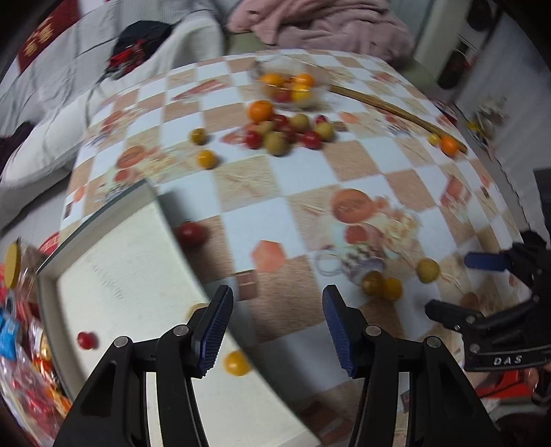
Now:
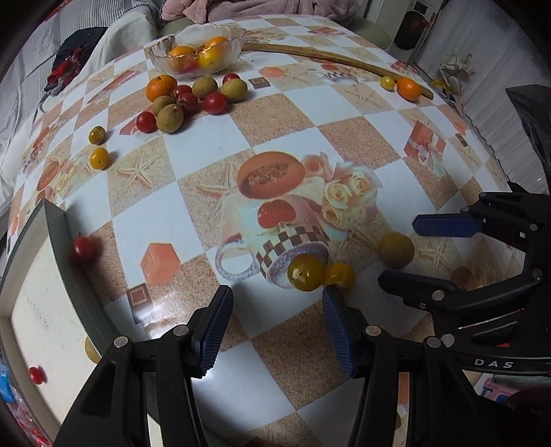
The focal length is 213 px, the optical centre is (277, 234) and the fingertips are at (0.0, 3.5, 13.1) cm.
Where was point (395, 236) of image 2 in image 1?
[428, 261]
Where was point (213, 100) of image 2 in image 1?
[312, 137]
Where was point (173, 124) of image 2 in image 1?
[280, 149]
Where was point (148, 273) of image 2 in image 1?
[258, 262]
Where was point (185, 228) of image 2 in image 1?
[291, 233]
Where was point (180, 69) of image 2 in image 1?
[275, 98]
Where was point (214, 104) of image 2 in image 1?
[312, 141]
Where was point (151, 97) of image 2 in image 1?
[254, 118]
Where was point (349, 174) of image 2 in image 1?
[402, 214]
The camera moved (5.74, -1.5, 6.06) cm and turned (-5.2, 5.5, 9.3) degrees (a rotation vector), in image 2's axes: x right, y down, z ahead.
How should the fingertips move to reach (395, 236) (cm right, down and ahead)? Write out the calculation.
Match in image 1: (428, 261)
Lens distortion: significant, but it mostly cancels in the depth
Without the rotation = (428, 261) rotated by (5.2, -5.5, -9.3) degrees = (400, 219)
Parallax in y = 219 - 236 = -17 px
Pixels from centre = 219 - 234 = -15 px
Depth = (focal length * move down - pixels from centre * move ahead) / parallax = (213 * (-1.5) - (-15) * 6.06) / (-17) = (-319.5 - (-90.9)) / (-17) = -228.6 / (-17) = 13.4 cm
Right of the camera ~ 8.3 cm
Down from the camera ~ 0.1 cm
From the fingertips = (right, down, depth) - fingertips = (8.3, 0.1, 13.4) - (0.0, 3.5, 13.1) = (8.3, -3.4, 0.3) cm
Between the fingers? no
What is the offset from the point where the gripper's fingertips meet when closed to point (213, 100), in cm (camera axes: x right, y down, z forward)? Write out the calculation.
Match in image 1: (312, 137)
Lens distortion: too large to triangulate
Estimated depth ~ 16.0 cm
Right of the camera ~ -5.9 cm
Down from the camera ~ -12.3 cm
From the fingertips = (right, down, depth) - fingertips = (-5.9, -12.3, 16.0) - (0.0, 3.5, 13.1) = (-5.9, -15.8, 2.9) cm
Between the fingers? no
